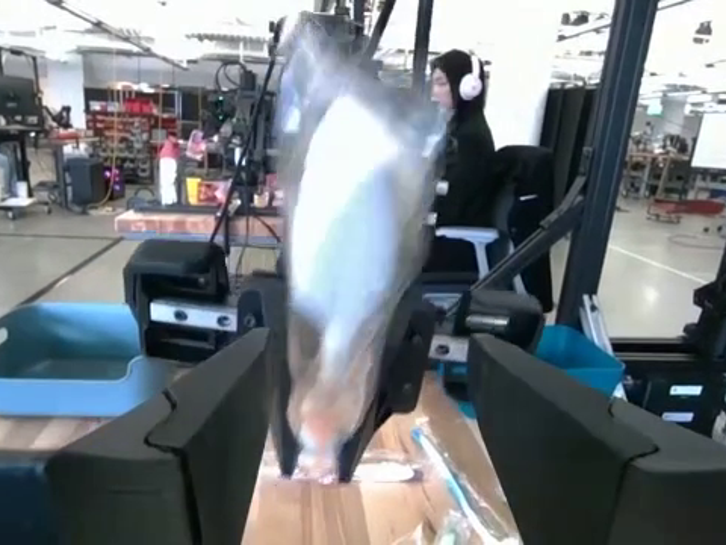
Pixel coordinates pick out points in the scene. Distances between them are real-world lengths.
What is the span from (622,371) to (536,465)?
55.0 cm

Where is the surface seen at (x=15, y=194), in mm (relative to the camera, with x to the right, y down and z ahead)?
(-3467, -780, 4635)

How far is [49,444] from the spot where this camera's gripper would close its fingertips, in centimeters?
48.2

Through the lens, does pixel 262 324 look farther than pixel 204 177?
No

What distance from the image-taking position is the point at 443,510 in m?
0.417

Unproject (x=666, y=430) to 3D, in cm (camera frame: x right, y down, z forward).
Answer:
(4.0, 2.1, 6.7)

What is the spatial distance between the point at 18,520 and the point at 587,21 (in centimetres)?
521.2

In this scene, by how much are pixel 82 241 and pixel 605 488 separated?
5.104 m

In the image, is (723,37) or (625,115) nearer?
(625,115)

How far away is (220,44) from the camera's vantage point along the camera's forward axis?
4.531m

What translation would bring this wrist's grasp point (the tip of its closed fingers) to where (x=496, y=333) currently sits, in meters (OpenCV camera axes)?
(0.057, 0.007, 0.114)

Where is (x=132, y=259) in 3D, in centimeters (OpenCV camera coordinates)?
(-10.3, -0.6, 21.2)

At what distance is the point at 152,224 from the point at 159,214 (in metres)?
0.100

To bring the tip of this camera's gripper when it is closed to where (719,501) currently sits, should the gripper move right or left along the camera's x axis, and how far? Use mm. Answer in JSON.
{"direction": "right", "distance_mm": 32}

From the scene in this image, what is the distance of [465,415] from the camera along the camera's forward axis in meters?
0.566

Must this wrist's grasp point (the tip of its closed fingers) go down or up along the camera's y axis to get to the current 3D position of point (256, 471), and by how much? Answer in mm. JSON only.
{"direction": "down", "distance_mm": 17}

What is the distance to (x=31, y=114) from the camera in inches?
174.55

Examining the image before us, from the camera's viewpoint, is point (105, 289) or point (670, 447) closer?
point (670, 447)

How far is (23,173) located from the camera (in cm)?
461.3

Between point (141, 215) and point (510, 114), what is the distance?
11.395 feet

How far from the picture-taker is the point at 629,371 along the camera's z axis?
2.305 ft

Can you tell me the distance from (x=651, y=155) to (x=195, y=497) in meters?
5.683

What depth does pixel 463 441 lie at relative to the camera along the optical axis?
1.704 ft

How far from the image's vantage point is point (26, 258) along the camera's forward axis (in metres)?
3.899

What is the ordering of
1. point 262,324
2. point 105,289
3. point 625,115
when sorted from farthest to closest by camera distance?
point 105,289 → point 625,115 → point 262,324

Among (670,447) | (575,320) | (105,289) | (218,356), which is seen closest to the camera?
(670,447)

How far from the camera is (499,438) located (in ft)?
0.306
